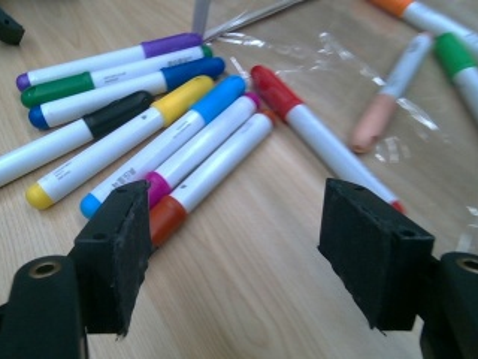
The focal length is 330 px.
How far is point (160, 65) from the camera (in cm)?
22.7
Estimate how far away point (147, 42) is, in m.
0.24
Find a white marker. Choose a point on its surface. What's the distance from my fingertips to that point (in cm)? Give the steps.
Where the fingertips would meet: at (234, 198), depth ≈ 11.2 cm
White marker: at (177, 205), depth ≈ 16.9 cm
Ahead = object depth - fingertip depth = 16.9 - 11.2 = 5.7 cm
Right of the fingertips ≈ -2.5 cm
Down from the fingertips ≈ 0.7 cm
Total distance = √(ahead² + right² + down²) = √(5.7² + (-2.5)² + 0.7²) = 6.3 cm
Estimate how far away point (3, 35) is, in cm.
24.1
